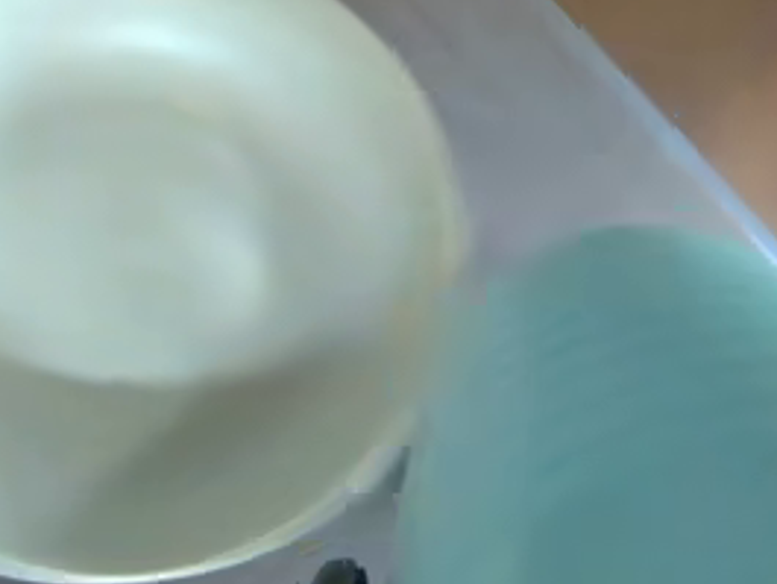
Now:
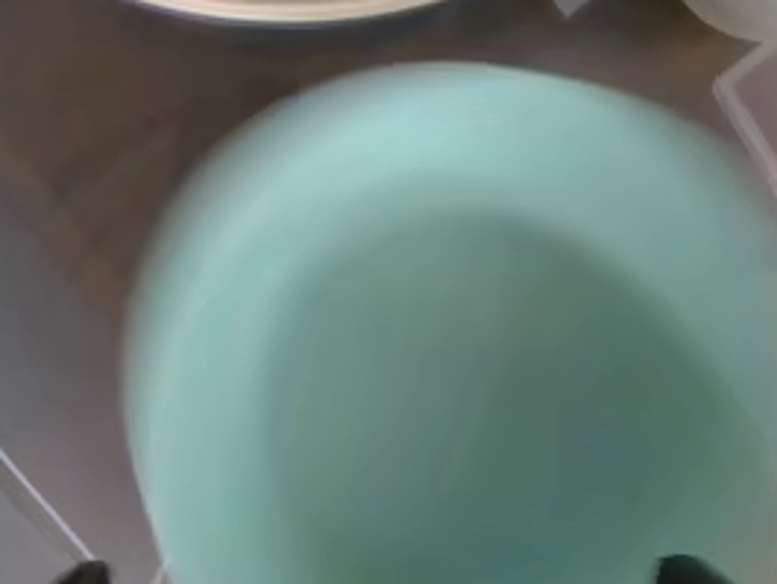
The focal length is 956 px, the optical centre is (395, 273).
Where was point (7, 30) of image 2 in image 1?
out of view
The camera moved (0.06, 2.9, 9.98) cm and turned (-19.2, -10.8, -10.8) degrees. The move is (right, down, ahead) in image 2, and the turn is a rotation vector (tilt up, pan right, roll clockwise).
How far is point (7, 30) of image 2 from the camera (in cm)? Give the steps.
In image 1: out of view, so can't triangulate
Estimated depth ≈ 23.8 cm
